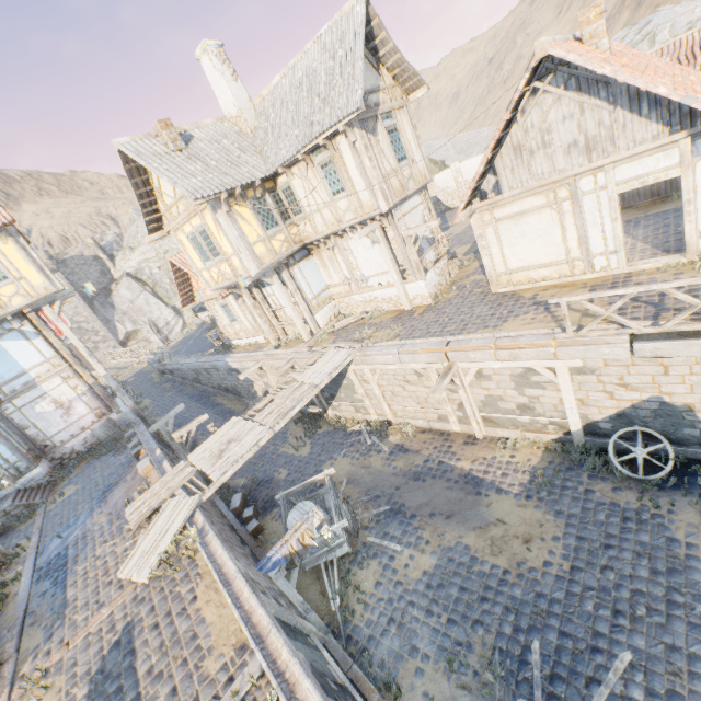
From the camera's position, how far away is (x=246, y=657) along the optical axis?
210 inches

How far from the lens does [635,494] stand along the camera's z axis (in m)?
7.98

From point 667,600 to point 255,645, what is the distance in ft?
23.6

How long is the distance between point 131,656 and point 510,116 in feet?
45.4

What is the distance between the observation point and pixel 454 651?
23.0ft

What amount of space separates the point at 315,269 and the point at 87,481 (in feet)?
42.8

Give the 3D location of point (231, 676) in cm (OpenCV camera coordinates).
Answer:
(-177, 484, 521)

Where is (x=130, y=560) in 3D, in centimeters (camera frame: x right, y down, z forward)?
(-529, 505, 844)

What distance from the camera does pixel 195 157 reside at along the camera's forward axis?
1319 cm

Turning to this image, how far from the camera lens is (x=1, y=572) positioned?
10.8 metres

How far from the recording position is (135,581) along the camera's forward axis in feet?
25.8

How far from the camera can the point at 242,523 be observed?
42.5 ft

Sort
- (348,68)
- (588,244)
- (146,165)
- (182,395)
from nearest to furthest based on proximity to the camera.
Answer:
(588,244)
(348,68)
(146,165)
(182,395)

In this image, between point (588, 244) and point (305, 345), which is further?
point (305, 345)

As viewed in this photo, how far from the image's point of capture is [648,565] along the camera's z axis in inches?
268

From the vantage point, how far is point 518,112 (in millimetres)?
9000

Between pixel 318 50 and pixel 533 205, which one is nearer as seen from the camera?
pixel 533 205

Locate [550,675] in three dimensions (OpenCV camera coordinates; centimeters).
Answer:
(350, 569, 614)

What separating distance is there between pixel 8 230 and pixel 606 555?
22.8 meters

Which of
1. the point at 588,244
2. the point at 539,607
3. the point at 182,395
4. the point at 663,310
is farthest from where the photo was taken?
the point at 182,395

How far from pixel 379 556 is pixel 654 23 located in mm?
35960

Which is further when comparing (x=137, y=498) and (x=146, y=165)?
(x=146, y=165)

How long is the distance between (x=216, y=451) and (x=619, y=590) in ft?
33.5
